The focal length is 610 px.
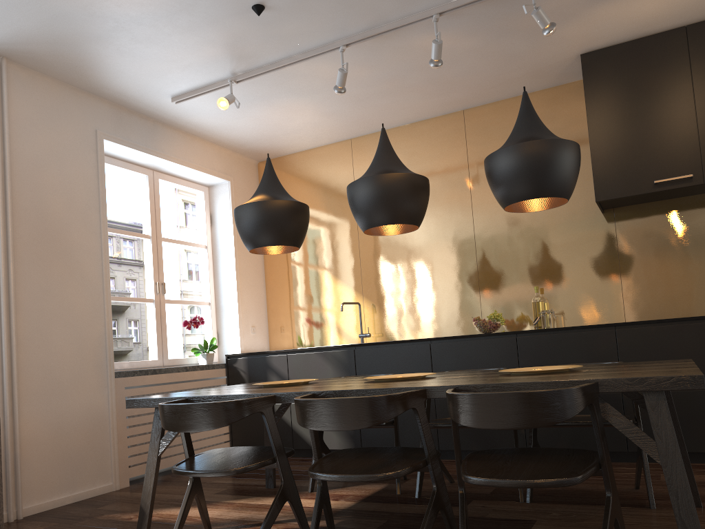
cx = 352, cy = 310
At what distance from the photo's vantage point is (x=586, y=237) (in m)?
4.65

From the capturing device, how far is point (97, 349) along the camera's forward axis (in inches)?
165

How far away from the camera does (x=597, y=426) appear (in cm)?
198

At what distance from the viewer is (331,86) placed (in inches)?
177

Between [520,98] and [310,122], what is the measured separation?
5.67ft

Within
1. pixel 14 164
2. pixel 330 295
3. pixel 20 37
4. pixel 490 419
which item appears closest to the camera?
pixel 490 419

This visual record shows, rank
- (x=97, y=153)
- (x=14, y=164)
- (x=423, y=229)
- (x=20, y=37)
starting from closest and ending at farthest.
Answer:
1. (x=20, y=37)
2. (x=14, y=164)
3. (x=97, y=153)
4. (x=423, y=229)

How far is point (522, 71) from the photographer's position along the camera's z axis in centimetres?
448

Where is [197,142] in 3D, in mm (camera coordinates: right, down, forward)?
(-1356, -1462, 5319)

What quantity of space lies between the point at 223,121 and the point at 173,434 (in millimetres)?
2976

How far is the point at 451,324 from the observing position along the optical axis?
16.8 ft

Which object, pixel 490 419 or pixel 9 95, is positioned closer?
pixel 490 419

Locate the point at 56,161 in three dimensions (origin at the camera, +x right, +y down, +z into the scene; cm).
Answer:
(-197, -99, 404)

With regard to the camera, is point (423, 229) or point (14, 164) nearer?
point (14, 164)

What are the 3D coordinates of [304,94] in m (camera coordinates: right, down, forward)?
(-0.36, -1.63, 4.59)

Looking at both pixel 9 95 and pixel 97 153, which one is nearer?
pixel 9 95

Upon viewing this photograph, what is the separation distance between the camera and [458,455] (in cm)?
221

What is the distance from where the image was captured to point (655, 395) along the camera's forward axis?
6.57 feet

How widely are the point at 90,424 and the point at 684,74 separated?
4.54 metres

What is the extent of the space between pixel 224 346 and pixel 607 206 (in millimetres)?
3449

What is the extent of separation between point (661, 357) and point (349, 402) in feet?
8.30

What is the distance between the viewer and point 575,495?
3.16 m

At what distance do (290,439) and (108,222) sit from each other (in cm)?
5652
